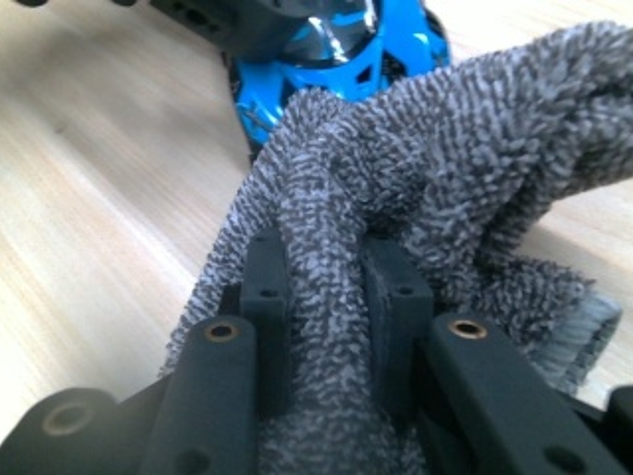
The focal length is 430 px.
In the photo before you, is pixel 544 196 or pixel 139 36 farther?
pixel 139 36

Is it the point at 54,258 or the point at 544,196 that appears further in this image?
the point at 54,258

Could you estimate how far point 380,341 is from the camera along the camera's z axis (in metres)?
0.072

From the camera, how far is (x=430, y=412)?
2.58 inches

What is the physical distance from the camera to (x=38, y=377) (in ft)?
0.406

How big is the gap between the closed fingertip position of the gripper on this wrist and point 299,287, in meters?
0.035

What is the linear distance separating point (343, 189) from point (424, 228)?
1.8cm

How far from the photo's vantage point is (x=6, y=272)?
0.140m

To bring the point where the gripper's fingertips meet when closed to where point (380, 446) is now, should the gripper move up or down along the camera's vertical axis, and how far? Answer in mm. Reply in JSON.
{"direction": "down", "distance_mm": 26}

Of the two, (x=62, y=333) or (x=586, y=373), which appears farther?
(x=62, y=333)

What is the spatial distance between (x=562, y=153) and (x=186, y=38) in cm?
15.7

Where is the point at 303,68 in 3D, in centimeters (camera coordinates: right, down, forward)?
(-0.4, -5.3, 13.3)

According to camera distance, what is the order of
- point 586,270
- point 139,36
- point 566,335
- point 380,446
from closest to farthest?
point 380,446 → point 566,335 → point 586,270 → point 139,36

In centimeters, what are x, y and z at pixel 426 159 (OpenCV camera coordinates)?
(2.1, -1.5, 8.5)

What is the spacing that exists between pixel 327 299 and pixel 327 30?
0.321 ft

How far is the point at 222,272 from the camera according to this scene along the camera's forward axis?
9.6cm

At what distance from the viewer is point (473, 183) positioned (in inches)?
3.11

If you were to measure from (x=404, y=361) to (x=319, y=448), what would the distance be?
0.019 m

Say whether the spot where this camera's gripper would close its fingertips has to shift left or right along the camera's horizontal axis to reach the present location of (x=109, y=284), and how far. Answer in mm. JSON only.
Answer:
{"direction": "left", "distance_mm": 66}

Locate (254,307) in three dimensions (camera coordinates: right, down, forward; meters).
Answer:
(-0.010, 0.011, 0.069)

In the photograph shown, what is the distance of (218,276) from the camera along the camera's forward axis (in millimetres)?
96

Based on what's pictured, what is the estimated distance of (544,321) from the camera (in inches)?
3.50

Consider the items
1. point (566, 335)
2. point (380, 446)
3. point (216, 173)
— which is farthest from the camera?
point (216, 173)

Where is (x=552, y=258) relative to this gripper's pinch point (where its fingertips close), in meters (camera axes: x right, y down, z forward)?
(0.066, -0.001, 0.011)

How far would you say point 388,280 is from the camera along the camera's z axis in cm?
7.5

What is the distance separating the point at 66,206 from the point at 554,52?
0.152m

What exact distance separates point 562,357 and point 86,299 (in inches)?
5.15
